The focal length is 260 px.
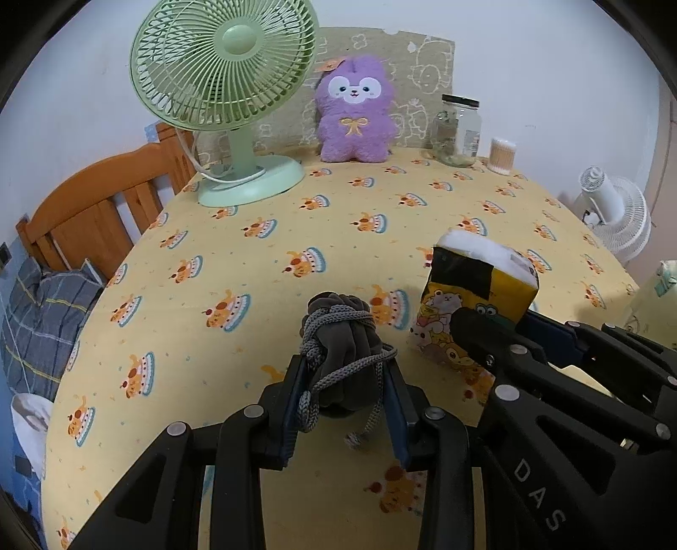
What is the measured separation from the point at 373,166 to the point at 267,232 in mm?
237

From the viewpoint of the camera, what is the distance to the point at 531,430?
0.130 ft

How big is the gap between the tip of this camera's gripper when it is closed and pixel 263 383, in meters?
0.050

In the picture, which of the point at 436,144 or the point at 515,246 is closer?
the point at 515,246

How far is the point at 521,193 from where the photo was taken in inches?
13.46

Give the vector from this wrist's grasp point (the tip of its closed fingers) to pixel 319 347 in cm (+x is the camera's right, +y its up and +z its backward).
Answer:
(-1.0, 1.2, 1.6)

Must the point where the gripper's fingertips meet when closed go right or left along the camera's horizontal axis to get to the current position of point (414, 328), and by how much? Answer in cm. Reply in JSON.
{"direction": "right", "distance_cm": 4.2}

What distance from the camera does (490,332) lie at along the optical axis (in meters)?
0.094

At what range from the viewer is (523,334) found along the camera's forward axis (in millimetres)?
105

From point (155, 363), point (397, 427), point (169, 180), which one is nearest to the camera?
point (397, 427)

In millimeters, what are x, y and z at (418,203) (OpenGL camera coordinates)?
(93, 111, -291)

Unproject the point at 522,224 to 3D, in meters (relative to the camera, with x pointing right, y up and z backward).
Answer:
(0.232, 0.092, -0.267)

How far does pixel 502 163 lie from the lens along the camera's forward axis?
0.402 m

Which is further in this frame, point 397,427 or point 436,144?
point 436,144

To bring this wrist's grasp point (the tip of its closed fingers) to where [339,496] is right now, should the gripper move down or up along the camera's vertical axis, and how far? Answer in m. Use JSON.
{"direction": "down", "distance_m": 0.061}

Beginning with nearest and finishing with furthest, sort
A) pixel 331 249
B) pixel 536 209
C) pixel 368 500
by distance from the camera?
pixel 368 500 → pixel 331 249 → pixel 536 209

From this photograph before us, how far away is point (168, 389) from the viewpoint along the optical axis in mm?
135

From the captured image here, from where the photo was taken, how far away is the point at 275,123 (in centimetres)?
43.5

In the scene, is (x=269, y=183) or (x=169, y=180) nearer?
(x=269, y=183)

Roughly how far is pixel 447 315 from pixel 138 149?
661mm

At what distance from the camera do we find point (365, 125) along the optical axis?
361 millimetres

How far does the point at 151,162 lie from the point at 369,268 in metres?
0.557

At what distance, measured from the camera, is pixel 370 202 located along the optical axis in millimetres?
294

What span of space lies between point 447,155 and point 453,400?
0.445 metres

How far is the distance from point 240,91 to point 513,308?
0.297 meters

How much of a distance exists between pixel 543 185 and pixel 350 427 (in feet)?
2.667

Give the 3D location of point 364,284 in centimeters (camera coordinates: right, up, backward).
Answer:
(1.7, 0.8, -19.7)
